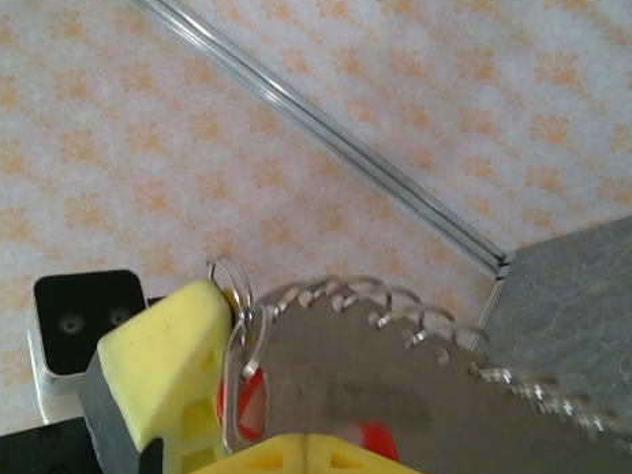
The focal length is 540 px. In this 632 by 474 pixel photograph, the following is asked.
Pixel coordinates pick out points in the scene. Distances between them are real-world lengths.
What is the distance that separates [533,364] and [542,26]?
0.396 metres

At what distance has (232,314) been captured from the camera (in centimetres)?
12.7

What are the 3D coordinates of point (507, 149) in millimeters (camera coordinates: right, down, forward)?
(260, -118, 733)

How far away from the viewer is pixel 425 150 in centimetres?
82.8

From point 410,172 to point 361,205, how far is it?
0.098 meters

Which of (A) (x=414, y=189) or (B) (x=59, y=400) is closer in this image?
(B) (x=59, y=400)

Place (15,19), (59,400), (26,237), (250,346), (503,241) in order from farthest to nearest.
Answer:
(503,241), (15,19), (26,237), (59,400), (250,346)

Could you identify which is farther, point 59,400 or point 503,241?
point 503,241

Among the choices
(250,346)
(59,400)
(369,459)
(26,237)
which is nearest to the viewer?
(369,459)

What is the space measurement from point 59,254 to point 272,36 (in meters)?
0.432

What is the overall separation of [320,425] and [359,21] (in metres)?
0.642

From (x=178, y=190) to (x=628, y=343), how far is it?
0.615 meters

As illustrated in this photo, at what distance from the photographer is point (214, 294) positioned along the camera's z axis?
0.425ft

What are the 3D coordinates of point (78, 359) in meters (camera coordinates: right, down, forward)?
(-0.088, 0.045, 0.194)

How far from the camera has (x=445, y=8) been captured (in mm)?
603

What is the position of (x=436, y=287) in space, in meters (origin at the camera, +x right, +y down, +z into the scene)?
(0.206, 0.087, 0.916)

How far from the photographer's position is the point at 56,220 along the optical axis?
0.730 meters

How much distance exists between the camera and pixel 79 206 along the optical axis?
0.745m

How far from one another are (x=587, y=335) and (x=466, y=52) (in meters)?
0.361

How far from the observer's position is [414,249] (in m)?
0.916

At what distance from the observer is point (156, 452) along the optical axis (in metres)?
0.118

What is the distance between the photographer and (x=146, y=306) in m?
0.218
